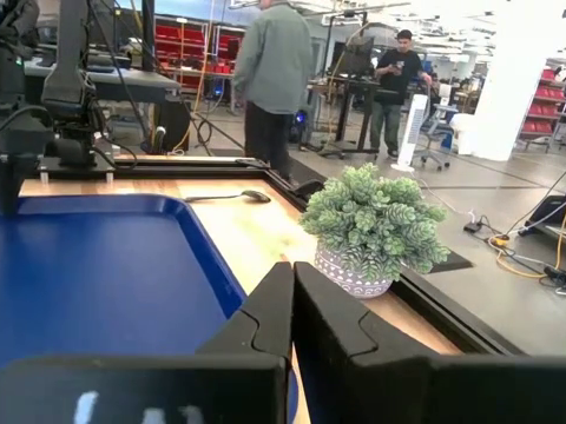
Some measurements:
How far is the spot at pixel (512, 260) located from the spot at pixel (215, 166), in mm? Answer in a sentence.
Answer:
The straight-line distance between the spot at pixel (512, 260) and the spot at pixel (215, 166) is 2948 millimeters.
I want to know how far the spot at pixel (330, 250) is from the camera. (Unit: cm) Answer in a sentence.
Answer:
The spot at pixel (330, 250) is at a depth of 40.2 centimeters.
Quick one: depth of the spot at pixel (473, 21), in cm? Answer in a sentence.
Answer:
From where the picture was taken, the spot at pixel (473, 21) is about 505.3 centimeters away.
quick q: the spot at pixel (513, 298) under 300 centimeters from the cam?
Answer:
Yes.
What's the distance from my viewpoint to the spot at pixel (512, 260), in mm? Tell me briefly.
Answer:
The depth of the spot at pixel (512, 260) is 3028 millimeters.
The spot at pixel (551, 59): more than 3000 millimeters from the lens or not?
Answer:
Yes.
